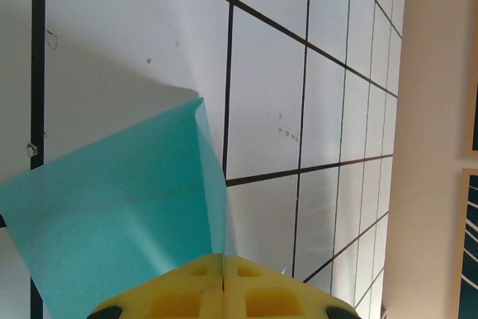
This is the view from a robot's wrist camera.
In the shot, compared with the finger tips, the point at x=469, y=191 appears higher.
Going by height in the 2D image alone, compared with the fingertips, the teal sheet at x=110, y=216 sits higher.
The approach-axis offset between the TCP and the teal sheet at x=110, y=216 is 3.2 centimetres.
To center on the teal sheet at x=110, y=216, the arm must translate left.
